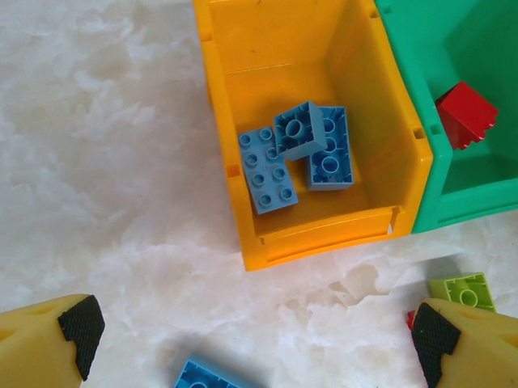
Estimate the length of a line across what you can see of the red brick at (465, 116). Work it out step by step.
True size ≈ 4.5 cm
Endpoints: (446, 93), (483, 138)
Size in pixels = √((483 − 446)² + (138 − 93)²) = 58 px
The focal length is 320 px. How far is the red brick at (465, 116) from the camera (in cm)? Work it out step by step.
Depth = focal length × true size ÷ size in pixels = 320 × 4.5 ÷ 58 = 24.8 cm
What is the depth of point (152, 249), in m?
0.240
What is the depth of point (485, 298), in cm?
22.7
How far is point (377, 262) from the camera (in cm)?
24.8
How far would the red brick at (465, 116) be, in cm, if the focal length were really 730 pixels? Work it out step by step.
Depth = focal length × true size ÷ size in pixels = 730 × 4.5 ÷ 58 = 56.6 cm
